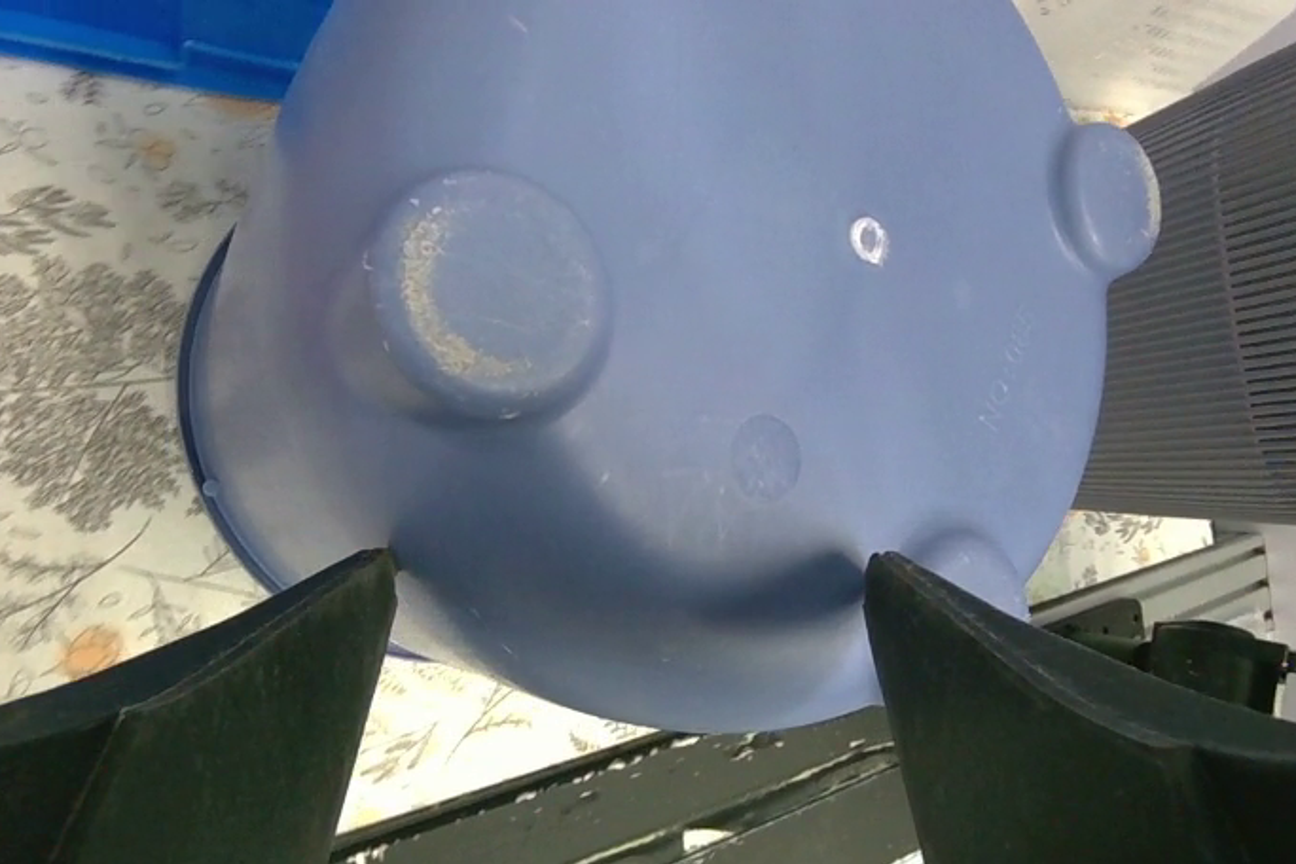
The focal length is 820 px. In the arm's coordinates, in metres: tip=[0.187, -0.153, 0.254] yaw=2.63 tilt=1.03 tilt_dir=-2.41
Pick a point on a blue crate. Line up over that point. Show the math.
Blue crate: pixel (216, 46)
Spot straight below the gripper: (631, 565)
Gap right in the image ≈ -0.073 m
Gap up in the image ≈ 0.200 m
Image right, in the arm's axes = (cos(yaw), sin(yaw)) = (cos(2.63), sin(2.63)) = (-0.872, 0.490)
Image up, in the arm's axes = (-sin(yaw), cos(yaw)) = (-0.490, -0.872)
Move = gap right * image right + gap up * image up = -0.073 * (-0.872, 0.490) + 0.200 * (-0.490, -0.872) = (-0.034, -0.210) m
Goal = tip + move = (0.187, -0.153) + (-0.034, -0.210) = (0.153, -0.363) m
Length of the move = sqrt((-0.034)^2 + (-0.210)^2) = 0.213 m
Lined up before moving (within 0.02 m)? 0.213 >= 0.02, so no
